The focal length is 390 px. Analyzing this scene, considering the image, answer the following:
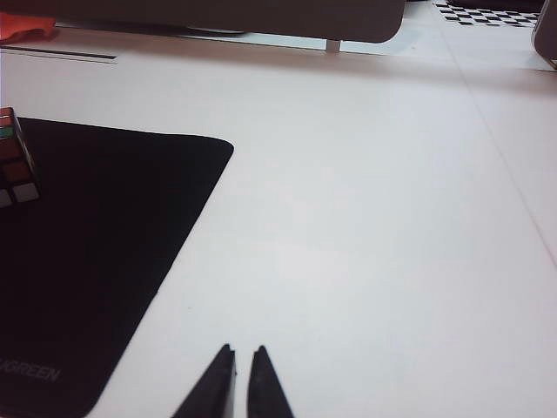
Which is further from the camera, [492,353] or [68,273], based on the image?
[68,273]

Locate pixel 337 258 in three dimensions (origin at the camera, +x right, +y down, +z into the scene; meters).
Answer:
(0.039, 0.036, 0.286)

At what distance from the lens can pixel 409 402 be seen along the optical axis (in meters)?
0.206

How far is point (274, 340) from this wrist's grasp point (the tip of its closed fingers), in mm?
141

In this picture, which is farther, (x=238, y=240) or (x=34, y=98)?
(x=34, y=98)

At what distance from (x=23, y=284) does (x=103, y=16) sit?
606 mm

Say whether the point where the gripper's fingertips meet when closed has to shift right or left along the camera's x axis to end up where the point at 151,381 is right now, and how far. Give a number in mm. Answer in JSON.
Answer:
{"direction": "left", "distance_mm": 60}

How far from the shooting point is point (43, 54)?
0.606 metres

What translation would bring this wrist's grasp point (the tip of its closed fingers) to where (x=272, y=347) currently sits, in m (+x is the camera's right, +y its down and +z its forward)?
(0.003, 0.043, 0.132)

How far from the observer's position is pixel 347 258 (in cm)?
28.6

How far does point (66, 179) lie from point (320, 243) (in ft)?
0.747

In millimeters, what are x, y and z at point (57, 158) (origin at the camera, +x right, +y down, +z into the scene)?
(-212, -47, 374)

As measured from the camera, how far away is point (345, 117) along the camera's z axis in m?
0.472

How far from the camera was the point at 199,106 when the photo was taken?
18.96 inches

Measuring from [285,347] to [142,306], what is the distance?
9.1cm

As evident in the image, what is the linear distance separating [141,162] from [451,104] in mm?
387

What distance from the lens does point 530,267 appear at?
286 mm

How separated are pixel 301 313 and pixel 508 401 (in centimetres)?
11.9

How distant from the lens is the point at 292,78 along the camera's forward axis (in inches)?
22.25

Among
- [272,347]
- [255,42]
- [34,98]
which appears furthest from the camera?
[255,42]

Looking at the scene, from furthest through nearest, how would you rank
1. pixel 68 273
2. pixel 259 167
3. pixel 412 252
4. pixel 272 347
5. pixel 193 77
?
pixel 193 77 > pixel 259 167 > pixel 412 252 > pixel 68 273 > pixel 272 347

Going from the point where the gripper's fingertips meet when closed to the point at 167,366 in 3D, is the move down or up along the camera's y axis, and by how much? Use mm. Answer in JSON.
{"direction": "down", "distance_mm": 49}

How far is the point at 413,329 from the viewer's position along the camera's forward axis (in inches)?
9.48

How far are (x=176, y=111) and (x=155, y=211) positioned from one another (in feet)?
0.632

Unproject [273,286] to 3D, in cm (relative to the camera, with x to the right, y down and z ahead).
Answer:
(-0.7, 5.2, 26.4)

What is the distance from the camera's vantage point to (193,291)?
25.8cm

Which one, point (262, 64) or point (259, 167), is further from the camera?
point (262, 64)
